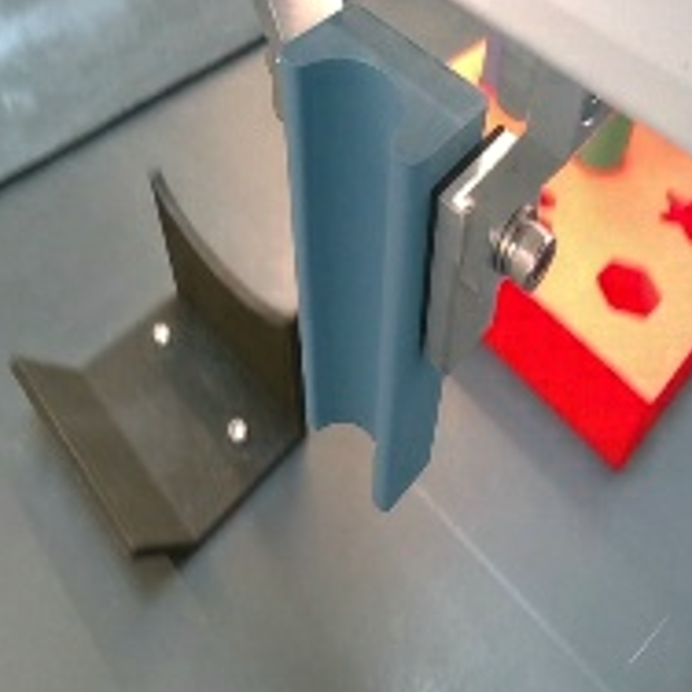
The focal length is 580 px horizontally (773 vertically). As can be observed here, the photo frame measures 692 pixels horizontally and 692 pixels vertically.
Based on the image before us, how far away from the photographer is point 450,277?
0.386 feet

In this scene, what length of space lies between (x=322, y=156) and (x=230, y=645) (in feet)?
0.66

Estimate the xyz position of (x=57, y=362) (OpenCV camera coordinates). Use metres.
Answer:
(-0.177, 0.008, 0.355)

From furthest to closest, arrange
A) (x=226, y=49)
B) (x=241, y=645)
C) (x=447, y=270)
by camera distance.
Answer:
(x=226, y=49), (x=241, y=645), (x=447, y=270)

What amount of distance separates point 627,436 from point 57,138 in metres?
0.44

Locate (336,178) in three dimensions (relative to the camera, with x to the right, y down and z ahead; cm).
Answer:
(-0.2, -2.8, 13.2)

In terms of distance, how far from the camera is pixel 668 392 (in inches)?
11.81

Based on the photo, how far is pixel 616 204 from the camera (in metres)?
0.35

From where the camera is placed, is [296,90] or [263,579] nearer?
[296,90]

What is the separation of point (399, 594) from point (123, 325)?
8.54 inches

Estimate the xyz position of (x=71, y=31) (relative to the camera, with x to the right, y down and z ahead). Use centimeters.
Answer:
(-21.8, -18.8, 46.8)

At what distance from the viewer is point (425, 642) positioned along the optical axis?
0.874 feet

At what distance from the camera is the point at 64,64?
1.521ft

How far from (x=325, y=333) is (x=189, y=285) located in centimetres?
21.1

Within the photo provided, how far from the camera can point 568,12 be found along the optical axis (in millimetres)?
73

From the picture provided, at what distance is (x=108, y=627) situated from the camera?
0.892 feet

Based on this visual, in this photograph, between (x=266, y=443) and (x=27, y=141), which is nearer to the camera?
(x=266, y=443)

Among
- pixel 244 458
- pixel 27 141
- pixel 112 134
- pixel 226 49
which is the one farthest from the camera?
pixel 226 49

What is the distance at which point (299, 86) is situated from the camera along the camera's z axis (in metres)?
0.12

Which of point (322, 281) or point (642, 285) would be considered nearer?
point (322, 281)

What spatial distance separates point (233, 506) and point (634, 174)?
0.29m

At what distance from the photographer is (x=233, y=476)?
30.5cm

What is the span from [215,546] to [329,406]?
0.14m
